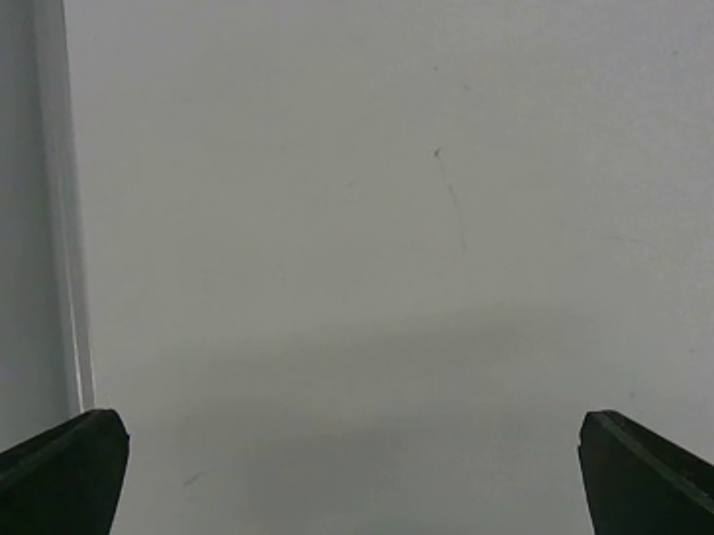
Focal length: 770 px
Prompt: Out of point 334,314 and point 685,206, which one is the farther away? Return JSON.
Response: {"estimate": "point 334,314"}

